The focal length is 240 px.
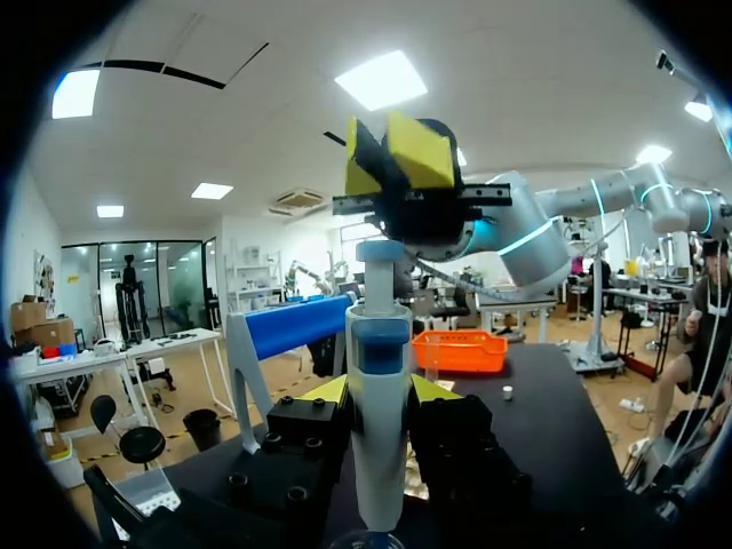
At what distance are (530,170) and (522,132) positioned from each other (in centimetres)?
123.4

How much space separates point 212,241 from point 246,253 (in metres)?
1.134

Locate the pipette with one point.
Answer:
(378, 447)

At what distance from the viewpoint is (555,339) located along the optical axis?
8.705 feet

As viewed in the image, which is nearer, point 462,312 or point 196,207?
point 462,312

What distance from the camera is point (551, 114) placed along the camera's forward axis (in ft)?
5.301

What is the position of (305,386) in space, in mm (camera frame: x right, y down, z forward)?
(-728, 1023, 2262)

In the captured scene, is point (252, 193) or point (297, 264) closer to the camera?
point (297, 264)

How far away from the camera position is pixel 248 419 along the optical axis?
32.9 centimetres

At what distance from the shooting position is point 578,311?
10.845 ft

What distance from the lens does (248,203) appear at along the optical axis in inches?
153.93

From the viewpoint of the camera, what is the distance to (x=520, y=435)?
0.325m

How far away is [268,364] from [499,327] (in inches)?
137.01

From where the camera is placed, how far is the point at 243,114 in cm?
158.7

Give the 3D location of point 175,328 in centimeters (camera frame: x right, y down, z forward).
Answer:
(-464.1, 98.7, 409.8)

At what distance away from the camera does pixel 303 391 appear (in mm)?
2134

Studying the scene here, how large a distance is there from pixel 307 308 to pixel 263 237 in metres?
5.270

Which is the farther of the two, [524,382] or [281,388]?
[281,388]
